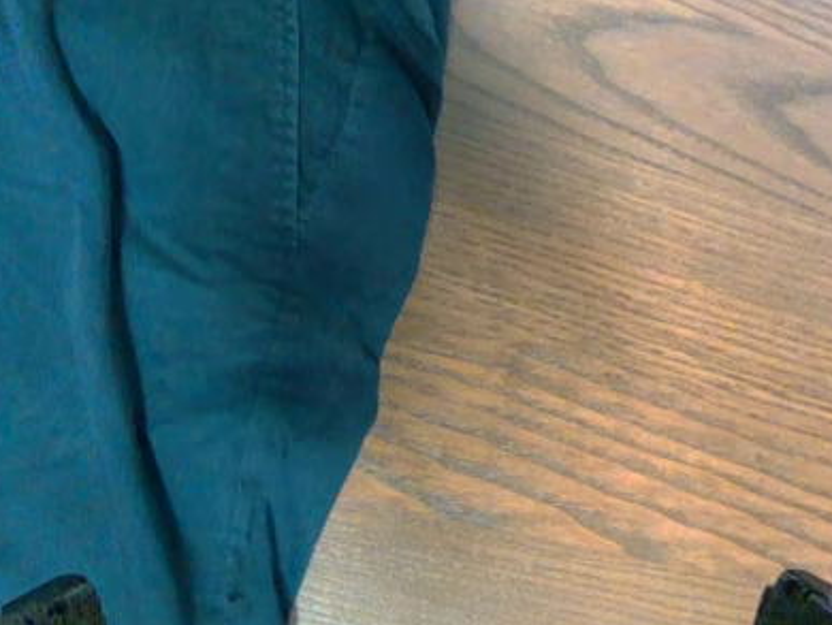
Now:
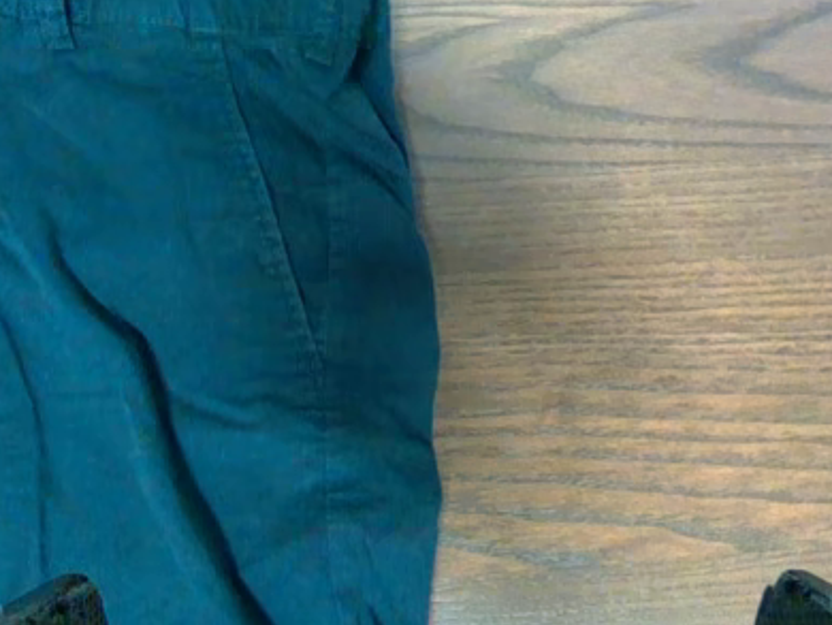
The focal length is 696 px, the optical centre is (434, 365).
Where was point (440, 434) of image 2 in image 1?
[387, 356]
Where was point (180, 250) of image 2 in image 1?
[187, 70]
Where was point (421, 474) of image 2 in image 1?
[362, 389]
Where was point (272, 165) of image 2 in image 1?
[310, 20]
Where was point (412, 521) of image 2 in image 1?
[339, 432]
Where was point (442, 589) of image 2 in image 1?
[340, 507]
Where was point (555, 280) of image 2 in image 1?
[542, 247]
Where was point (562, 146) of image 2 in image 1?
[590, 120]
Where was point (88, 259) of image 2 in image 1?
[83, 39]
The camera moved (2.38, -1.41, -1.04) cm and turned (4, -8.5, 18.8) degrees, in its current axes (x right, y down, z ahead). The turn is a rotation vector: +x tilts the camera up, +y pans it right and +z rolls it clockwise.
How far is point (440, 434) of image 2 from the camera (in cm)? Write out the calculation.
Match in image 1: (387, 356)
Lens distortion: small
Without the rotation = (387, 356) rotated by (-4, 8.5, -18.8) degrees = (496, 403)
Shift in x = 496 - 440 = 56 px
Pixels from centre = 496 - 434 = 62 px
Depth = (focal length * move right - pixels from centre * move ahead) / shift = (696 * 2.38 - 62 * (-1.04)) / 56 = (1656.48 - (-64.48)) / 56 = 1720.96 / 56 = 30.7 cm
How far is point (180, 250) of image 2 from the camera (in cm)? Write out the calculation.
Match in image 1: (187, 70)
Lens distortion: small
Without the rotation = (187, 70) rotated by (-4, 8.5, -18.8) degrees = (233, 209)
Shift in x = 233 - 180 = 53 px
Pixels from centre = 233 - 434 = -201 px
Depth = (focal length * move right - pixels from centre * move ahead) / shift = (696 * 2.38 - (-201) * (-1.04)) / 53 = (1656.48 - 209.04) / 53 = 1447.44 / 53 = 27.3 cm
